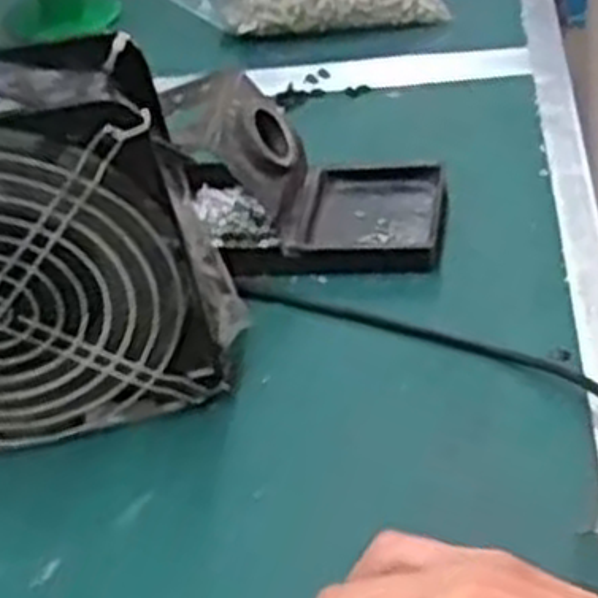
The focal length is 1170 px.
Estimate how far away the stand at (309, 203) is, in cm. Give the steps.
Edge pixels: (187, 172), (444, 174)
True span: about 11.9 cm
Apparent span = sqrt((444 - 187)^2 + (174 - 172)^2) = 257 px
Depth = focal length * true span / apparent span = 1170 * 11.9 / 257 = 54.2 cm
